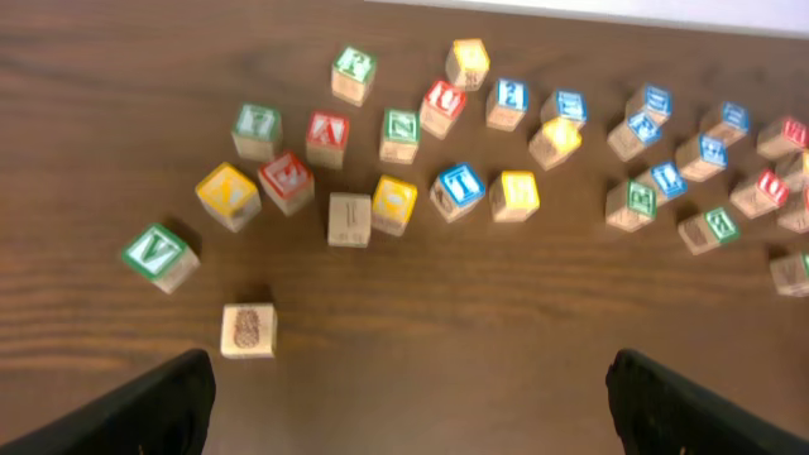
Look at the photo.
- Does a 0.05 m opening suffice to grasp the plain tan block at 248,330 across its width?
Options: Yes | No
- Yes
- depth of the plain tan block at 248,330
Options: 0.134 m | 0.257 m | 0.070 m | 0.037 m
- 0.257 m
